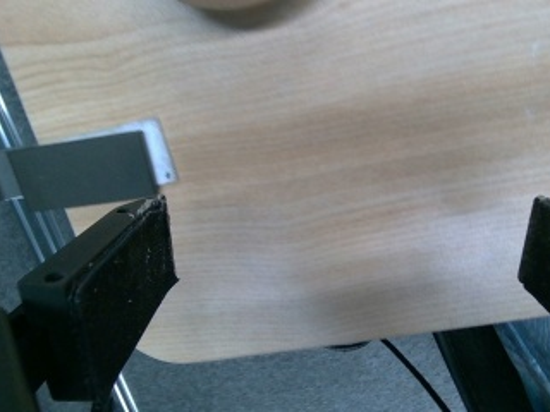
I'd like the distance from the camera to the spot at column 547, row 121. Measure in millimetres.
Roughly 97 mm.
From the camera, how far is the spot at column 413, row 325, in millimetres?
Close to 122 mm.
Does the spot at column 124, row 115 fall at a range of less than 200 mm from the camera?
Yes.
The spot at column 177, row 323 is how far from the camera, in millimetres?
Around 137 mm.
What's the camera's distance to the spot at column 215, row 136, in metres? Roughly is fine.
That's 0.11 m.
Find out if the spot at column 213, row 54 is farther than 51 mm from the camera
Yes.
